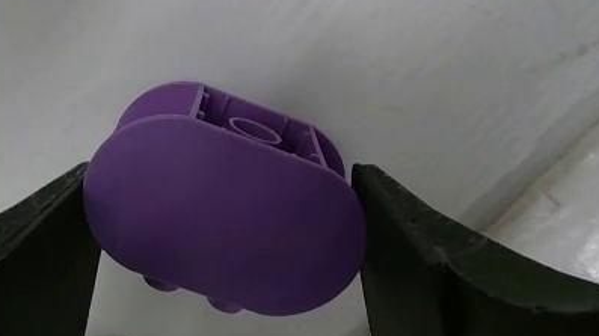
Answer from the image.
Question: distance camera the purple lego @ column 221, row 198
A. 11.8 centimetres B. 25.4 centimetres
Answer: A.

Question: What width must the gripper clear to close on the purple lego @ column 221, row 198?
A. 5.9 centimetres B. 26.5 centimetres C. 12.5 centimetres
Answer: A.

